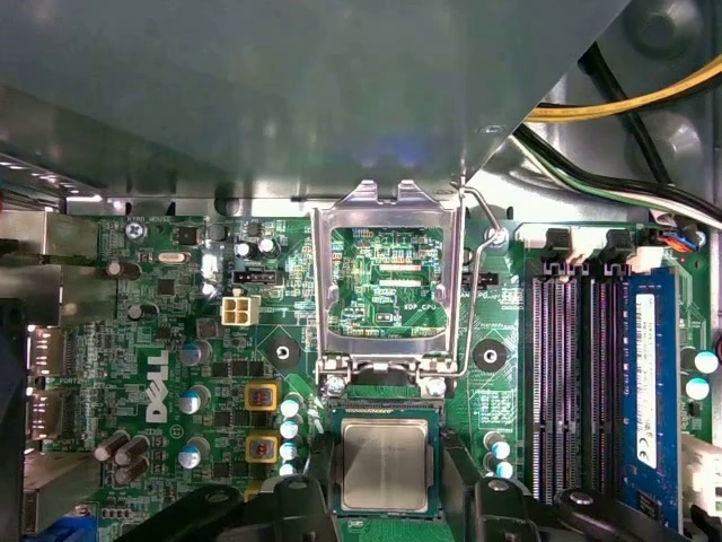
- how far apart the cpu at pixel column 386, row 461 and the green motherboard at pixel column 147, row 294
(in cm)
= 10.6
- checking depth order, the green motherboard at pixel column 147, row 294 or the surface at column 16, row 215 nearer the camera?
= surface at column 16, row 215
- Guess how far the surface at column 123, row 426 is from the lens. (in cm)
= 16.3
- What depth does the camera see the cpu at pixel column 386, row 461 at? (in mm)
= 153
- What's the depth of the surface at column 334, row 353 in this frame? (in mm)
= 159
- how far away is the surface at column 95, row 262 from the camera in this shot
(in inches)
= 6.5
